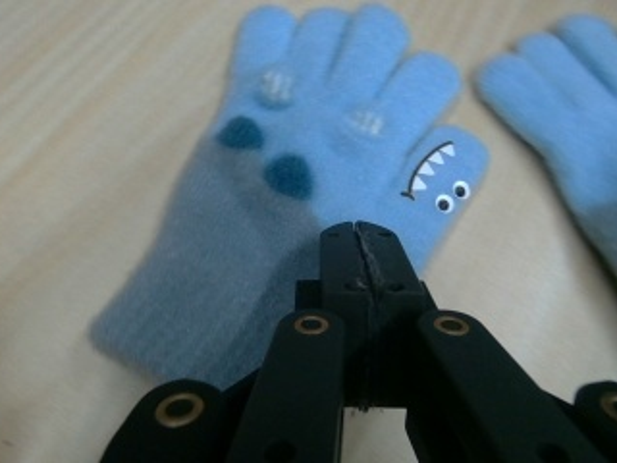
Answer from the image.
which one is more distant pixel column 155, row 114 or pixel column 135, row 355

pixel column 155, row 114

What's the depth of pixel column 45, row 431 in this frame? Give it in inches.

approximately 4.0 inches

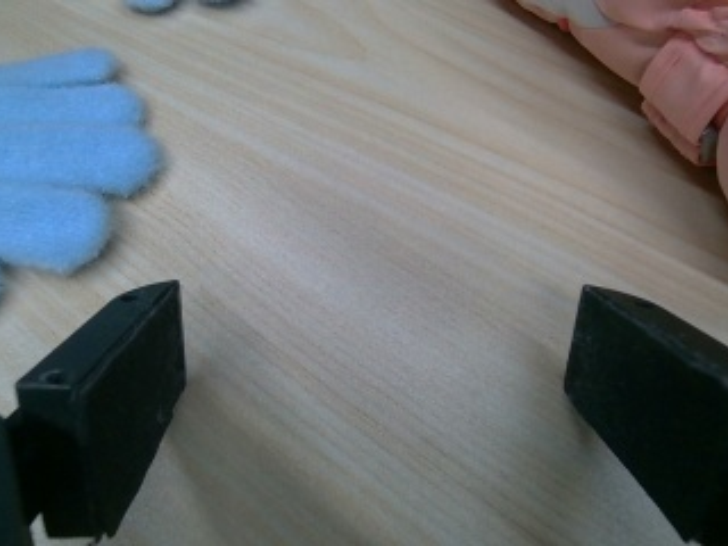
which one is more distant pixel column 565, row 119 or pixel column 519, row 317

pixel column 565, row 119

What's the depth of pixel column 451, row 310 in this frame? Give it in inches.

approximately 4.5 inches

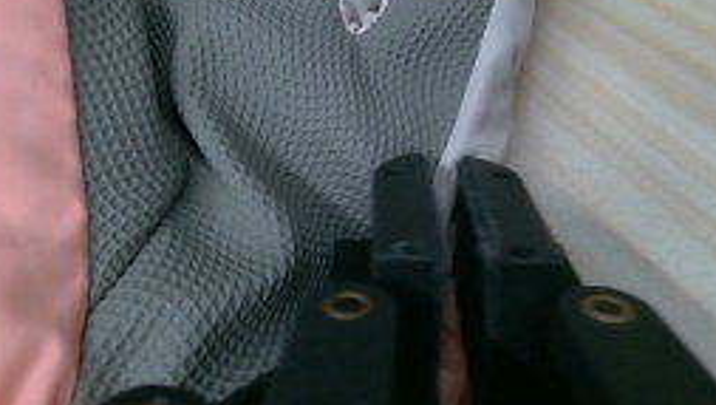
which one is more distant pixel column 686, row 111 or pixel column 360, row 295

pixel column 686, row 111

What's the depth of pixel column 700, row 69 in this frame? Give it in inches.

approximately 4.8 inches

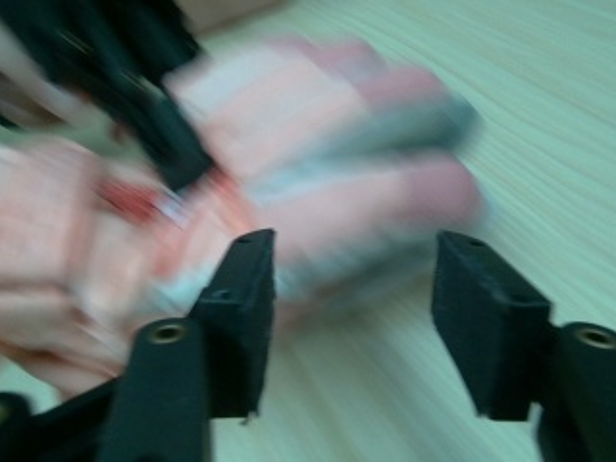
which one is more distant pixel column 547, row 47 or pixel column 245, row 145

pixel column 547, row 47

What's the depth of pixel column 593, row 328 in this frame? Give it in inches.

approximately 2.7 inches

